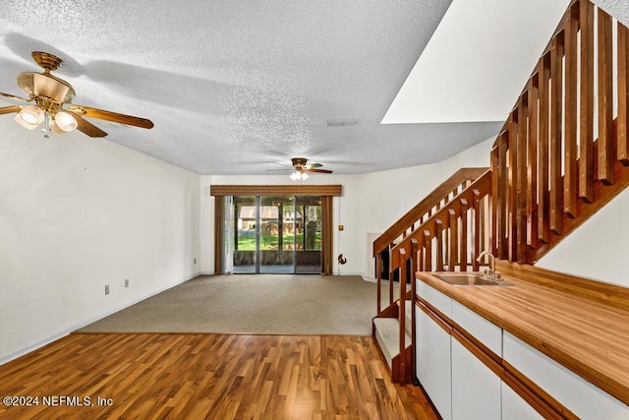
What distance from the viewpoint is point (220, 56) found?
1.85 m

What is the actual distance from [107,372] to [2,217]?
176 centimetres

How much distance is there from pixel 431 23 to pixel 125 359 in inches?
145

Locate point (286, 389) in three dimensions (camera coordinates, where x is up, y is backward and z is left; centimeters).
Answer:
(-143, -220, 22)

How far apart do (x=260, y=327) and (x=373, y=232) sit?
11.7 feet

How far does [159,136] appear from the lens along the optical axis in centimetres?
361

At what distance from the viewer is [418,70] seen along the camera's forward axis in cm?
325

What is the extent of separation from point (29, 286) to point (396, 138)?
4458 mm

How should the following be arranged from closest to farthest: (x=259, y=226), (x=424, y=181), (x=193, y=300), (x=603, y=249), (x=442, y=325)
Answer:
1. (x=603, y=249)
2. (x=442, y=325)
3. (x=193, y=300)
4. (x=424, y=181)
5. (x=259, y=226)

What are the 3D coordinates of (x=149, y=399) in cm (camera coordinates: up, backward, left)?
(-143, -207, 124)

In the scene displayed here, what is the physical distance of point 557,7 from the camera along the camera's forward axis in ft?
7.81

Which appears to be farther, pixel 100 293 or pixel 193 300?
pixel 193 300

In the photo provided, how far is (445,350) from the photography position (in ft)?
5.63

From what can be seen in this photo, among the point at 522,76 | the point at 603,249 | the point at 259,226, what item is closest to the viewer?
the point at 603,249

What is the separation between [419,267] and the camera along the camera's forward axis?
2.51m

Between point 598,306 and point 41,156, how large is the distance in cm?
469

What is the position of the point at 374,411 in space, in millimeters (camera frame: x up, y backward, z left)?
(-1419, -1938, -426)

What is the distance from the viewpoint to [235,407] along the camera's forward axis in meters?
1.99

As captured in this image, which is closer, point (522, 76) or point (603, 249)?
point (603, 249)

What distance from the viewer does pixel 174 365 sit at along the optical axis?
2.55 metres

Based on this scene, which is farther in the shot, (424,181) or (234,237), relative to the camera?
(234,237)

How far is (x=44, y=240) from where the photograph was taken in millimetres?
2963

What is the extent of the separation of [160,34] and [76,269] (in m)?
3.15
